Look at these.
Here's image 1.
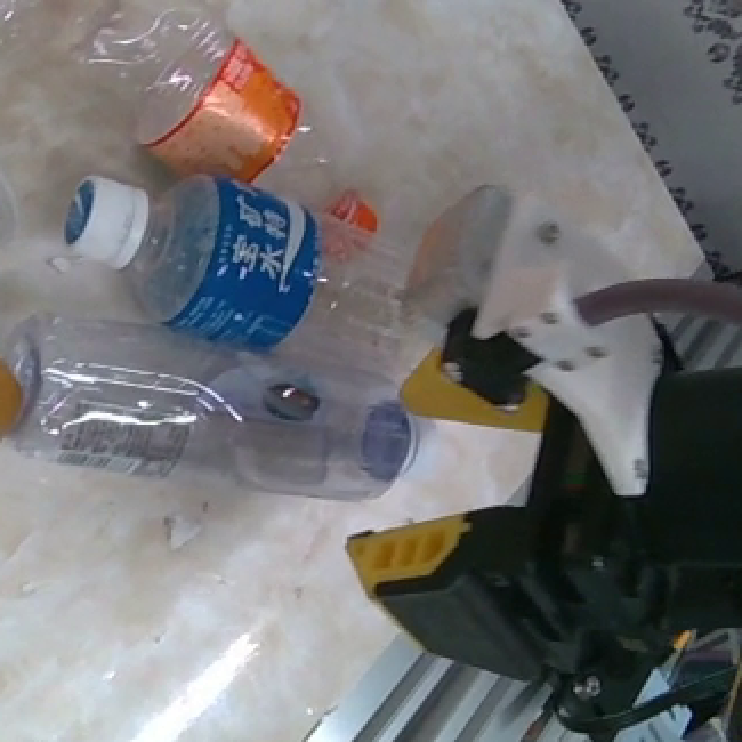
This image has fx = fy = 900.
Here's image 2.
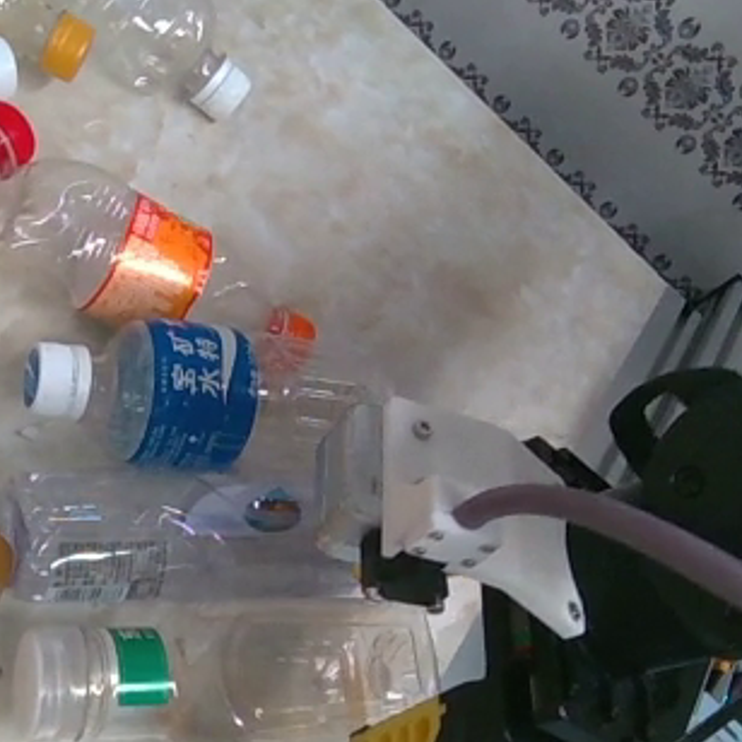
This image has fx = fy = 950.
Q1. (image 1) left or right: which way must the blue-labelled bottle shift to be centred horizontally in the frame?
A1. right

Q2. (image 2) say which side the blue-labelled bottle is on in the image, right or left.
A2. left

